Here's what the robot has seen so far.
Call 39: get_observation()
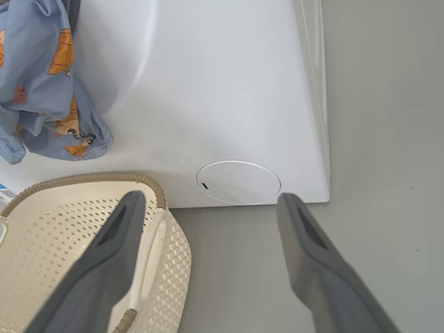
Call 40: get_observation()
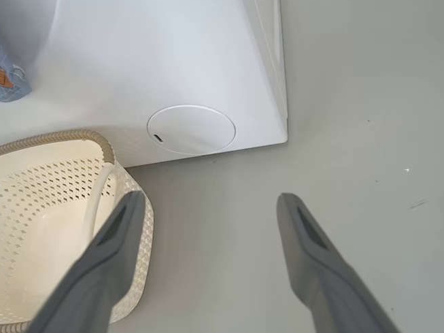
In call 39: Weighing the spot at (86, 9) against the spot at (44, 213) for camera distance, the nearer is the spot at (86, 9).
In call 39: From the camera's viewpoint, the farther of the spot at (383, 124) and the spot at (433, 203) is the spot at (383, 124).
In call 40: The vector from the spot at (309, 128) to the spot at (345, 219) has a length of 12.5 centimetres.
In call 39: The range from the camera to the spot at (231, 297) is 43.0 centimetres.
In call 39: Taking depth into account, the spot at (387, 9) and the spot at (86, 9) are 57.8 centimetres apart.
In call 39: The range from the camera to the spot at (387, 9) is 61.7 centimetres.
